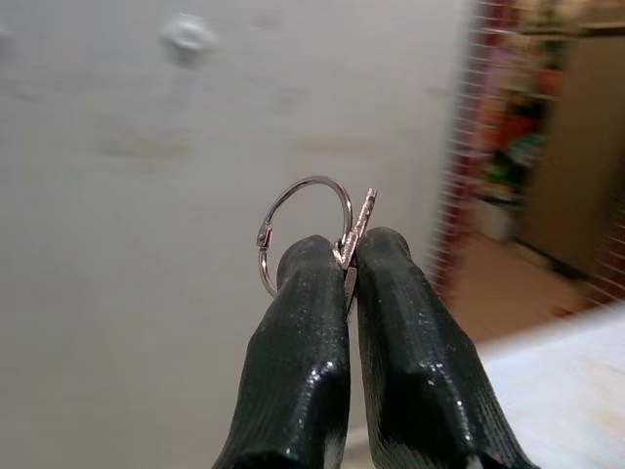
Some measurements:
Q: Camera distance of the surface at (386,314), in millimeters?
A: around 67 mm
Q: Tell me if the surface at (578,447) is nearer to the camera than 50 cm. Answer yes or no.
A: yes
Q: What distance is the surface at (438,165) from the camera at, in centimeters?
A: around 81.9 cm
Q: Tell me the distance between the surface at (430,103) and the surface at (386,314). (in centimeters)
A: around 79.9 cm
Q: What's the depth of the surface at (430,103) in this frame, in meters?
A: around 0.787 m
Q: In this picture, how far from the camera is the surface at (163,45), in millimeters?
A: around 517 mm
